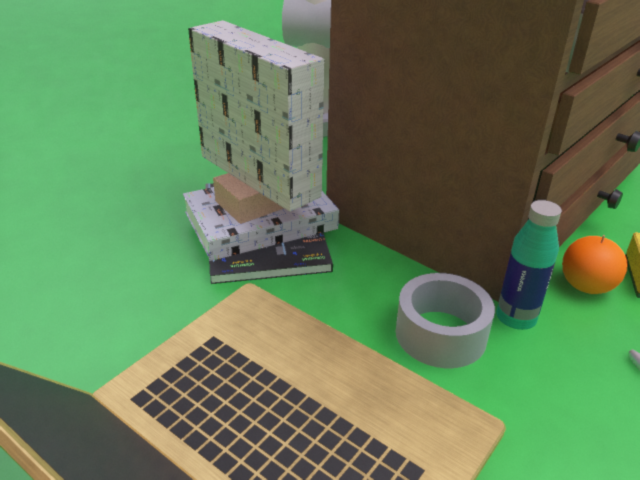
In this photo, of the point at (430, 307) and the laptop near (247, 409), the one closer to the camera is the laptop near (247, 409).
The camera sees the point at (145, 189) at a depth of 93.3 cm.
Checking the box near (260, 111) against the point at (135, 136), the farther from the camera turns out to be the point at (135, 136).
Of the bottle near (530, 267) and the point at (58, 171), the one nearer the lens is the bottle near (530, 267).
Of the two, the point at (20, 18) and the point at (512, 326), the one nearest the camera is the point at (512, 326).
